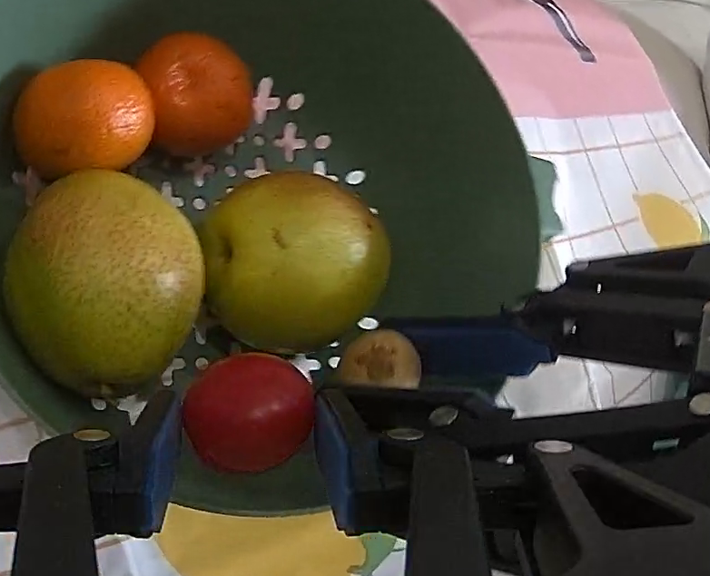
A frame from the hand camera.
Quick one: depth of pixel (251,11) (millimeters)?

Roughly 247 millimeters.

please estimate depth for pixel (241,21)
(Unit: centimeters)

Looks like 25.1 centimeters.

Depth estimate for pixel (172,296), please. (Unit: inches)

It's roughly 7.4 inches from the lens.

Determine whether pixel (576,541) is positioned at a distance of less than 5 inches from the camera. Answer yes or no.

Yes

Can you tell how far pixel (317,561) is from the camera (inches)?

Estimated at 10.0 inches.

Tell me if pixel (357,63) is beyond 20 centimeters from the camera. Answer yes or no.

Yes

